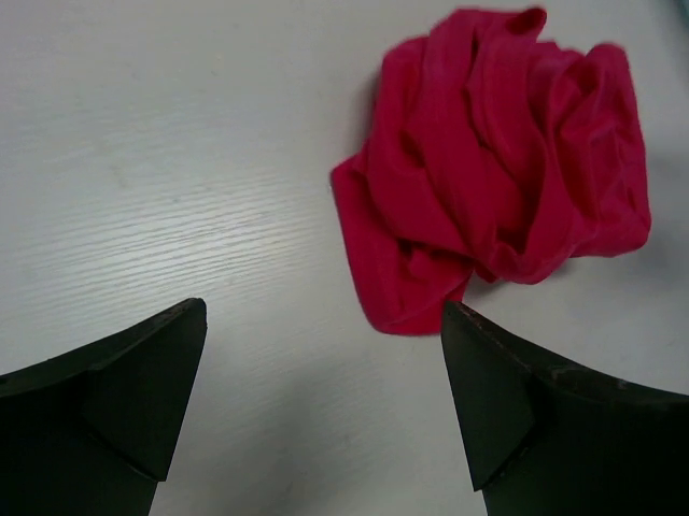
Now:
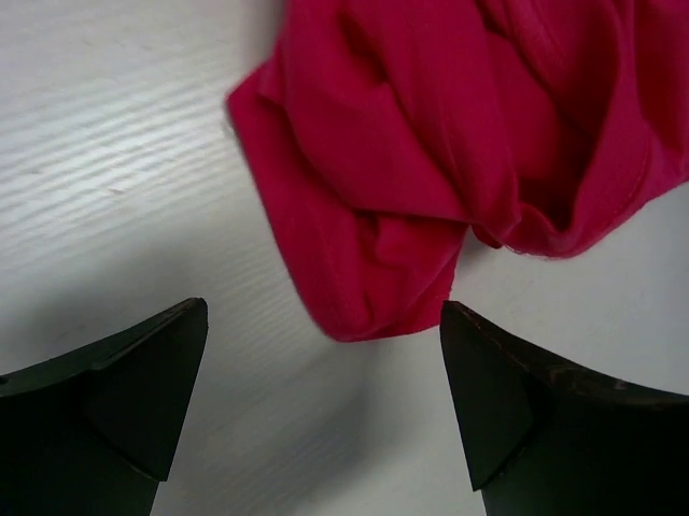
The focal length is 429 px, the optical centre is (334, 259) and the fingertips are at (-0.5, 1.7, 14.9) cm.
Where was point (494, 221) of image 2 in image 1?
[482, 252]
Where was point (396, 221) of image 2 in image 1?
[424, 252]
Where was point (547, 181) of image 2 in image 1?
[514, 229]
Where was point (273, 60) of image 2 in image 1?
[362, 151]
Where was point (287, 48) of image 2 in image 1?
[371, 145]
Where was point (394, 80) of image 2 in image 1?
[427, 166]
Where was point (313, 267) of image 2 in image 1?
[369, 279]
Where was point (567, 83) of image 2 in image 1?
[524, 176]
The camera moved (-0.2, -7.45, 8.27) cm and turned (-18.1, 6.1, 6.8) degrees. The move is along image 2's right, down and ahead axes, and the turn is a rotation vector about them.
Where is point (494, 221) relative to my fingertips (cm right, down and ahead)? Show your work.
Same point in image 1: (482, 252)
Lens distortion: small
Corrected for the turn = (482, 252) rotated by (18.1, -6.1, -6.8) degrees = (430, 98)
Parallax in y = 98 - 221 = -123 px
Pixels from centre = 98 - 259 = -161 px
Depth = (focal length * move down - pixels from centre * move ahead) / parallax = (429 * (-7.45) - (-161) * 8.27) / (-123) = (-3196.05 - (-1331.47)) / (-123) = -1864.58 / (-123) = 15.2 cm
Right of the camera = (x - centre x) * depth / focal length = (494 - 334) * 15.2 / 429 = 5.7 cm
Down from the camera = (y - centre y) * depth / focal length = (221 - 259) * 15.2 / 429 = -1.3 cm
Offset = (right, down, depth) - fingertips = (5.7, -1.3, 15.2) - (-0.5, 1.7, 14.9) = (6.2, -3.0, 0.3) cm
Would closing now pinch that exact spot? no
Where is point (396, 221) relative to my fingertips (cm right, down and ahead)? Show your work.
Same point in image 1: (424, 252)
Lens distortion: small
Corrected for the turn = (424, 252) rotated by (18.1, -6.1, -6.8) degrees = (371, 104)
Parallax in y = 104 - 221 = -117 px
Pixels from centre = 104 - 259 = -155 px
Depth = (focal length * move down - pixels from centre * move ahead) / parallax = (429 * (-7.45) - (-155) * 8.27) / (-117) = (-3196.05 - (-1281.85)) / (-117) = -1914.2 / (-117) = 16.4 cm
Right of the camera = (x - centre x) * depth / focal length = (396 - 334) * 16.4 / 429 = 2.4 cm
Down from the camera = (y - centre y) * depth / focal length = (221 - 259) * 16.4 / 429 = -1.5 cm
Offset = (right, down, depth) - fingertips = (2.4, -1.5, 16.4) - (-0.5, 1.7, 14.9) = (2.9, -3.2, 1.5) cm
Would closing now pinch that exact spot? no
